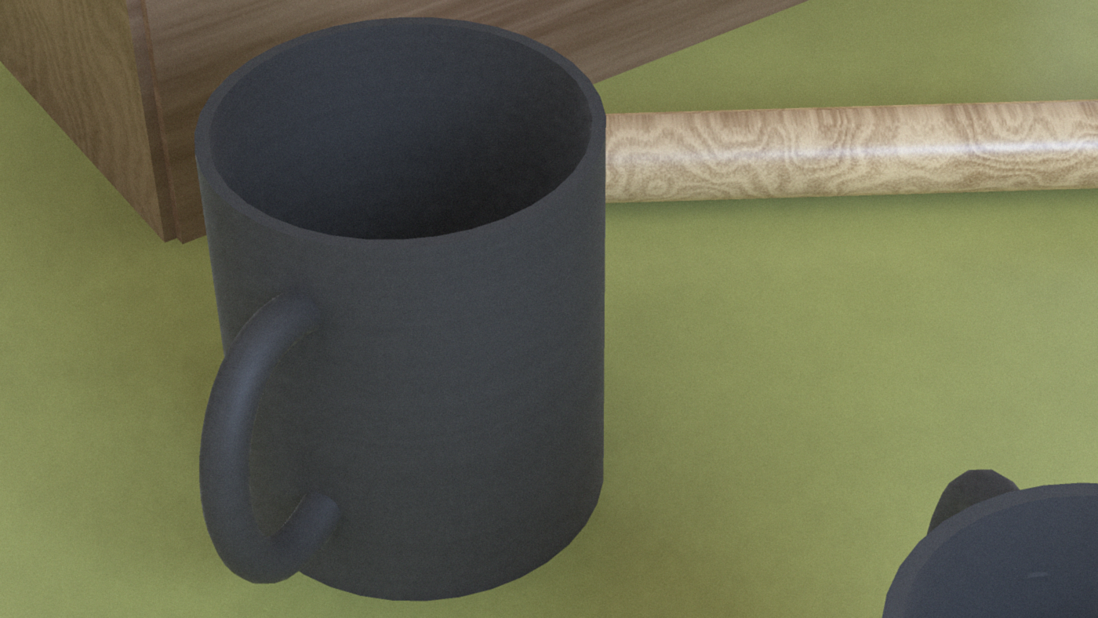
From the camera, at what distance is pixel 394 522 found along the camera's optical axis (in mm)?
457

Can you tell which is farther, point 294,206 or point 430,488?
point 294,206

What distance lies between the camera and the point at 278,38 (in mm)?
559

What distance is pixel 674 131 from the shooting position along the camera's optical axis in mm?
574

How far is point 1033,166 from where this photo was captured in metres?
0.576

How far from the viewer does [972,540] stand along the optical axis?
337mm

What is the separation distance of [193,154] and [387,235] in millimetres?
80

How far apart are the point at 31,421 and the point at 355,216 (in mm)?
98

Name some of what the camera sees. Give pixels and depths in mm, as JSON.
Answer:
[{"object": "mug", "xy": [404, 344], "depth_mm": 425}]

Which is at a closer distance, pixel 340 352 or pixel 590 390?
pixel 340 352

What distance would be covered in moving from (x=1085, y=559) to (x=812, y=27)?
0.341 metres

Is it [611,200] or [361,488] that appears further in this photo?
[611,200]

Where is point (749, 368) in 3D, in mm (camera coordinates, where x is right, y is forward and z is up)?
(51, 534, -15)

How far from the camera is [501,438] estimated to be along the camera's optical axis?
0.448m

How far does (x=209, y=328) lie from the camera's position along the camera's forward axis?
1.801 ft

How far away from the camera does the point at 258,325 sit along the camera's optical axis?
41.1cm

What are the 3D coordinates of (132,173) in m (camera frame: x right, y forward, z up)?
(-0.116, 0.580, 0.038)

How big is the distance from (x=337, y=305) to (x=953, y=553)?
14.2 cm
